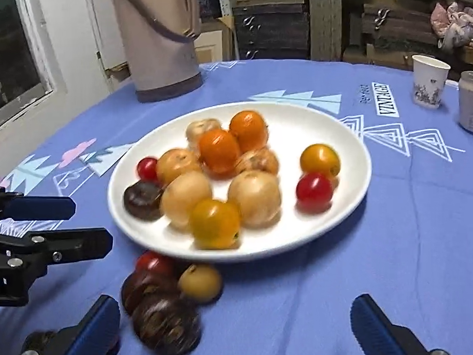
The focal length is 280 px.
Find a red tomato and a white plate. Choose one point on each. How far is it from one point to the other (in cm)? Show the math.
Red tomato: pixel (314, 191), depth ≈ 22.0 cm
White plate: pixel (296, 128), depth ≈ 33.0 cm
Difference across the image ≈ 9.0 cm
Depth difference = 33.0 − 22.0 = 11.0 cm
Straight-line distance = √(difference across the image² + depth difference²) = √(9.0² + 11.0²) = 14.2 cm
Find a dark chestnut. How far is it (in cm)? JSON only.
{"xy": [165, 322], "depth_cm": 15.3}
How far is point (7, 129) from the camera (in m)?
0.977
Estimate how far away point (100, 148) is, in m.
0.420
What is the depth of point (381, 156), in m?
0.291
